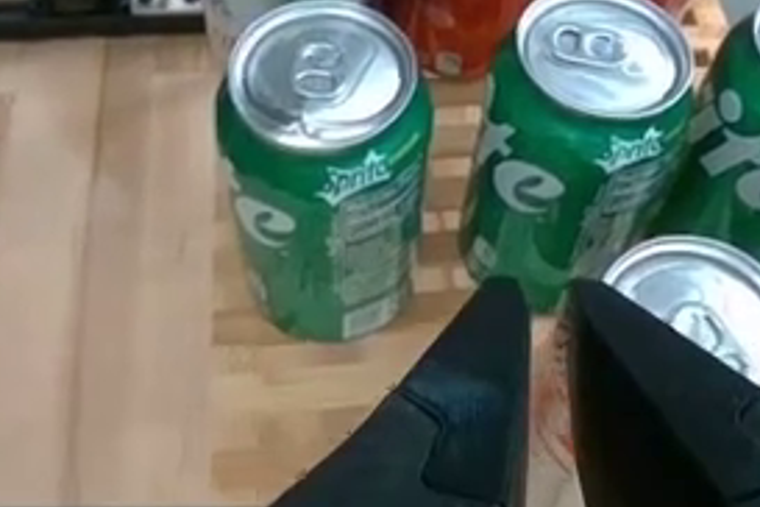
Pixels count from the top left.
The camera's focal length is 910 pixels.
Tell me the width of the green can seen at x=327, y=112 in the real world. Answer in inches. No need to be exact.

2 inches

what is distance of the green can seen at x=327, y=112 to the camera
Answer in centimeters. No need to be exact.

25 centimeters

